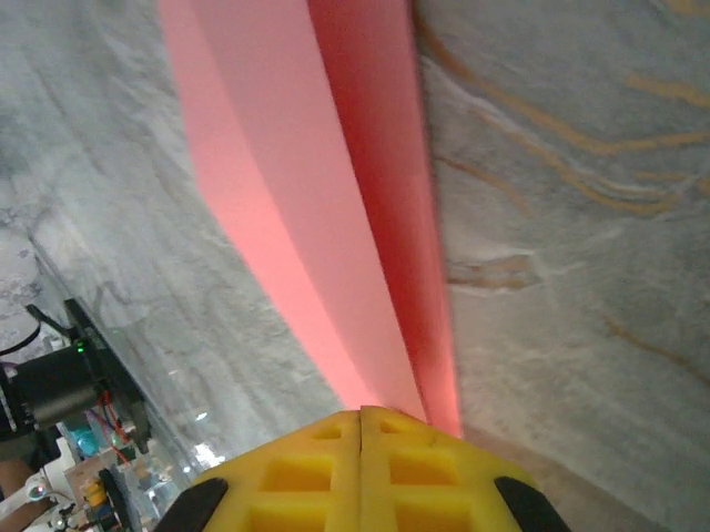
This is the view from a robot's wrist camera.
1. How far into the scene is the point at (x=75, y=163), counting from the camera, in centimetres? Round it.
About 27 cm
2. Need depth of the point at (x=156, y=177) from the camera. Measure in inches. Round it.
About 7 in
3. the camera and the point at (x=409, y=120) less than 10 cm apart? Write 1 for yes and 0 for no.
1
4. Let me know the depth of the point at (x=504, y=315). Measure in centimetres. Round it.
About 7 cm
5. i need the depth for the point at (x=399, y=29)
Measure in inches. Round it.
About 3 in
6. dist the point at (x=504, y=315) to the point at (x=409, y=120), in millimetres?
About 36 mm
